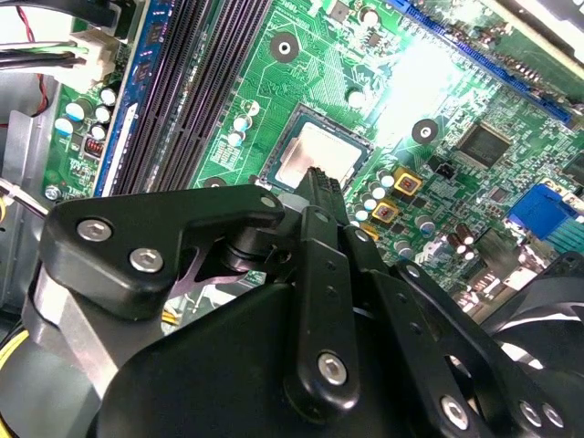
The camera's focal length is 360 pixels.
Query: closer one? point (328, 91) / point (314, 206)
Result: point (314, 206)
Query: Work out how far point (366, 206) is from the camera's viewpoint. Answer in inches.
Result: around 7.2 inches
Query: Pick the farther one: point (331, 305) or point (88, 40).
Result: point (88, 40)
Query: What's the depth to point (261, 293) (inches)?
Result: around 3.3 inches
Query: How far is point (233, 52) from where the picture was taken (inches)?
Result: around 6.0 inches
